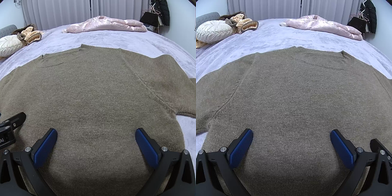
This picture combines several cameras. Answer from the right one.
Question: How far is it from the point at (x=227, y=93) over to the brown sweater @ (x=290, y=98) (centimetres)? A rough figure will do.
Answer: approx. 10cm

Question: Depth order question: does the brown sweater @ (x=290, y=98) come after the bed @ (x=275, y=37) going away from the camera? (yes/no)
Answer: no

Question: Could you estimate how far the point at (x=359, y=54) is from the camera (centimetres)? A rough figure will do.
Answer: approx. 26cm

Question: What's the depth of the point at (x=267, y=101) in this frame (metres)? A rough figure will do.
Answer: approx. 0.11m

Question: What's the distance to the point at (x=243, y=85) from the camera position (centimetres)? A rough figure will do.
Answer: approx. 13cm

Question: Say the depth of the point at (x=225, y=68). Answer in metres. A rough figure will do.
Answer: approx. 0.16m

